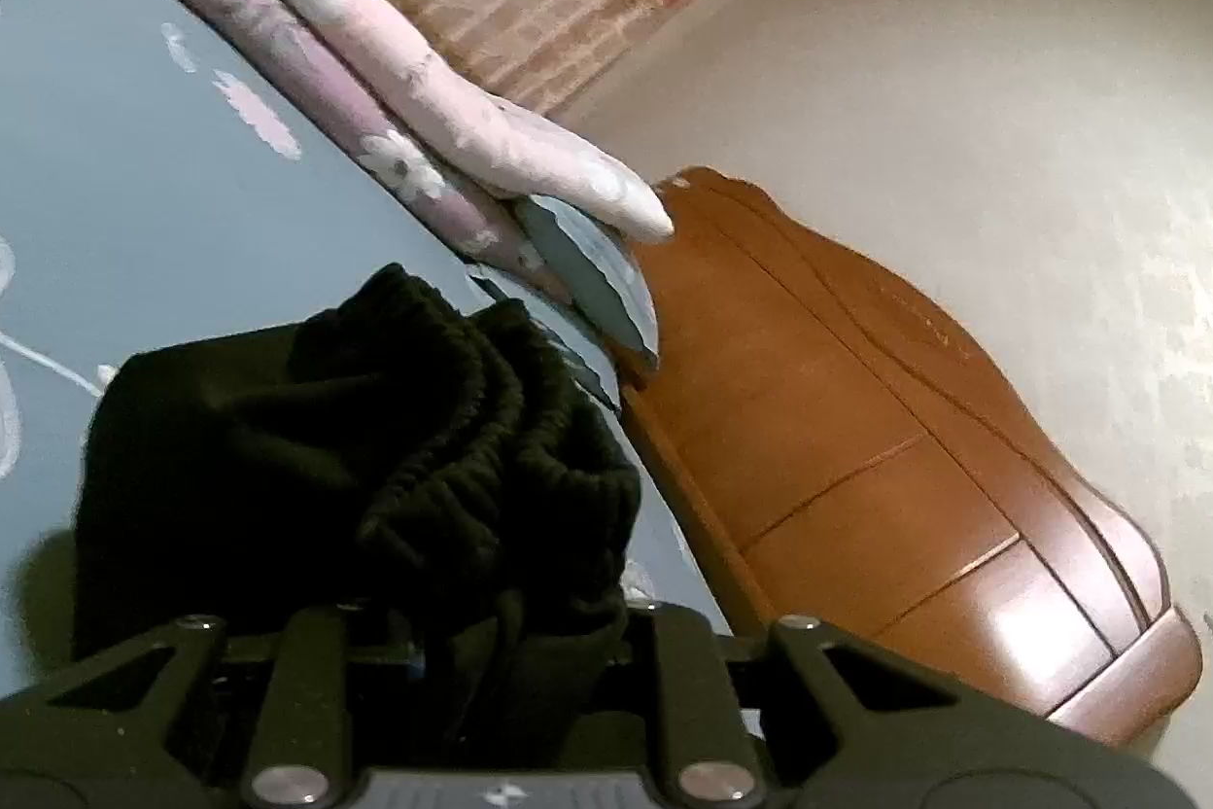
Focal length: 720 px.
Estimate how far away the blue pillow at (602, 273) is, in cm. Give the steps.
Physical span ≈ 13.0 cm
Endpoints: (572, 295), (630, 254)
Span in the image = sqrt((630 - 572)^2 + (295 - 254)^2) = 71 px
Distance = focal length * physical span / span in the image = 720 * 13.0 / 71 = 131.8 cm
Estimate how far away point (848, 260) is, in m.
1.420
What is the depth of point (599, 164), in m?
1.211
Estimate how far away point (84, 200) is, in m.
0.366
